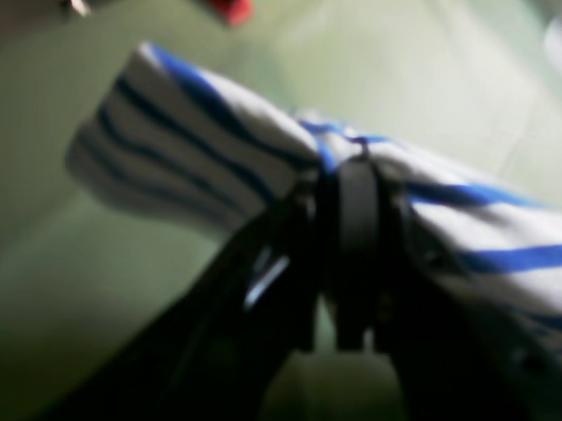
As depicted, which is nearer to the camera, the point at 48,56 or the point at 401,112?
the point at 48,56

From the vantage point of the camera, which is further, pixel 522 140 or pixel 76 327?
pixel 522 140

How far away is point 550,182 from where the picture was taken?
40.5 centimetres

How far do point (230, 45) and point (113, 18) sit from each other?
81 mm

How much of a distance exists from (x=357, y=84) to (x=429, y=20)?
5.79 inches

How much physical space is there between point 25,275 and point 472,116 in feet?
1.218

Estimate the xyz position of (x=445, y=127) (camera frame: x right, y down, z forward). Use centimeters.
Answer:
(14.8, -7.5, 38.7)

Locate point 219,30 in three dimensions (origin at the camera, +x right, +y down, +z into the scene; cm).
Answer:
(-4.5, -13.8, 35.3)

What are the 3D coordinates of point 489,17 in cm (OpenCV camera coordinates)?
(24.0, -22.3, 49.1)

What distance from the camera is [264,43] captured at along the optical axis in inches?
14.22

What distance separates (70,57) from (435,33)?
33.1 centimetres

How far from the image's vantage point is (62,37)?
0.309 m

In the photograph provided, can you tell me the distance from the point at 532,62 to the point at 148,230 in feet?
1.508

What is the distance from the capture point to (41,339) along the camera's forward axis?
23.4 centimetres

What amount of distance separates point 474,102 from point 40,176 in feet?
1.191

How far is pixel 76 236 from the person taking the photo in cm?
25.9

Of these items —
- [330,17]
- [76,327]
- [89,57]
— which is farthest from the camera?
[330,17]

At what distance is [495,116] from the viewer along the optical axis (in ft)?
1.369

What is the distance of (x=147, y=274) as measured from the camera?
0.860ft

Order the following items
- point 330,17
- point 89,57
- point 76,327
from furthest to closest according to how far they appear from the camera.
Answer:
1. point 330,17
2. point 89,57
3. point 76,327

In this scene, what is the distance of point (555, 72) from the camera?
1.618ft

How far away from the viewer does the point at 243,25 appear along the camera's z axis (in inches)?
14.30

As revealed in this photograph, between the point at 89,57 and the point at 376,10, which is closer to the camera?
the point at 89,57
